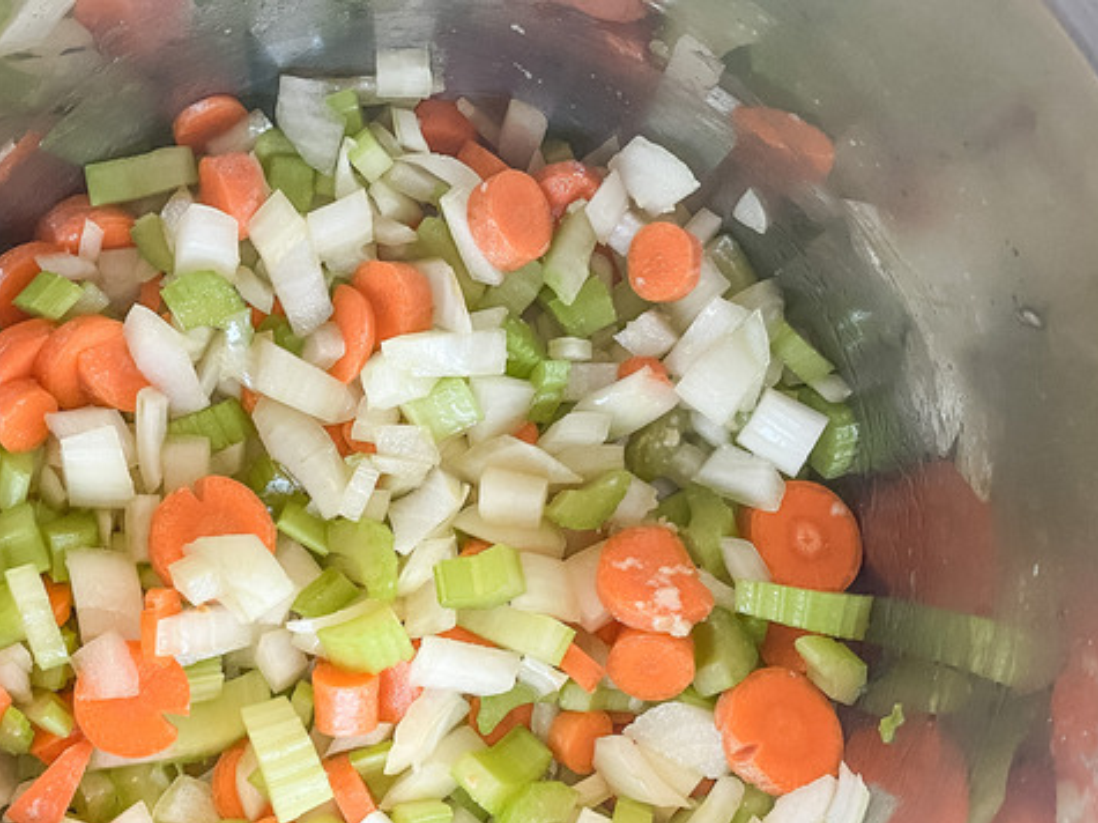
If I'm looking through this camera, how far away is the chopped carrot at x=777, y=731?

about 36.5 cm

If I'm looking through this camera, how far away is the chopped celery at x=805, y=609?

about 36.4 cm

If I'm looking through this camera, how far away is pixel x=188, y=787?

about 36.8 cm

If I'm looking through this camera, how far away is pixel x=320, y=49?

about 36.6 cm

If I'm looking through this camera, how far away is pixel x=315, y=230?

about 37.1 cm

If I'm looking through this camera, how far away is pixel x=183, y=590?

about 35.2 cm

